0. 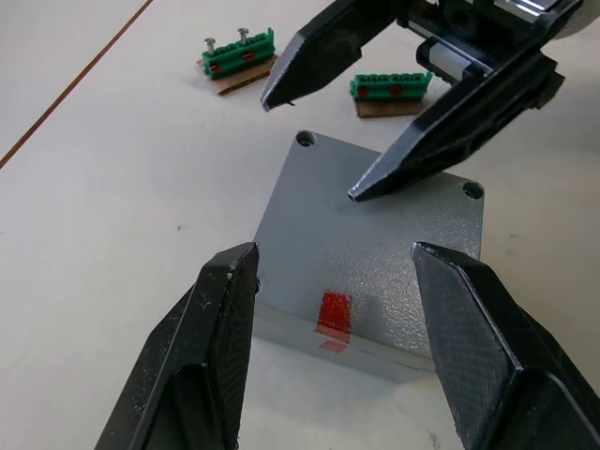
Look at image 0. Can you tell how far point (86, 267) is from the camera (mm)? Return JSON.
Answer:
{"value_mm": 168}
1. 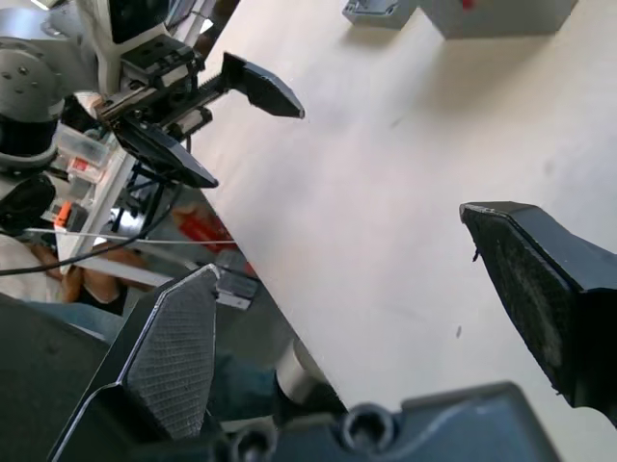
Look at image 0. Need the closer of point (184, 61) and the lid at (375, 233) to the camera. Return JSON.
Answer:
{"value": "lid at (375, 233)"}
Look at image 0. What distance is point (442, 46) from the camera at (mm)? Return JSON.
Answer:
{"value_mm": 133}
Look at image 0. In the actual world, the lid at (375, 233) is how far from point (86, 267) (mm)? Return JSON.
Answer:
{"value_mm": 132}
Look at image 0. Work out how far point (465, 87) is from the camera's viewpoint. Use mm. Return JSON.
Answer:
{"value_mm": 120}
